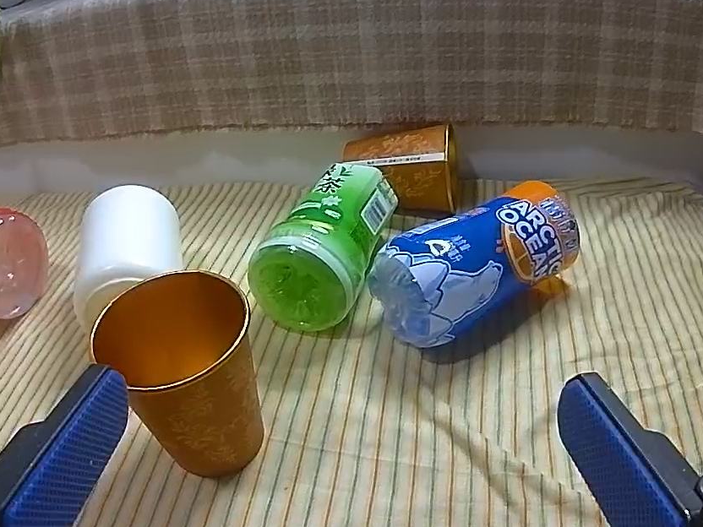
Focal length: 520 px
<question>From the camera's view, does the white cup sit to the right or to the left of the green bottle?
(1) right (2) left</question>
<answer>2</answer>
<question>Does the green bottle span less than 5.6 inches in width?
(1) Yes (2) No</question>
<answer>1</answer>
